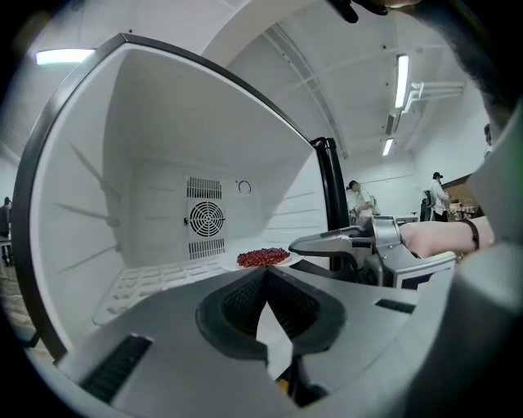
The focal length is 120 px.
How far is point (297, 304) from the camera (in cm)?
6.8
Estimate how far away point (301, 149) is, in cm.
26.0
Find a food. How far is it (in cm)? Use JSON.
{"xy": [262, 257], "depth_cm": 18.0}
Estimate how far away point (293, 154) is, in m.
0.276
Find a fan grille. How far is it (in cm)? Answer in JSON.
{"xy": [206, 218], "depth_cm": 26.6}
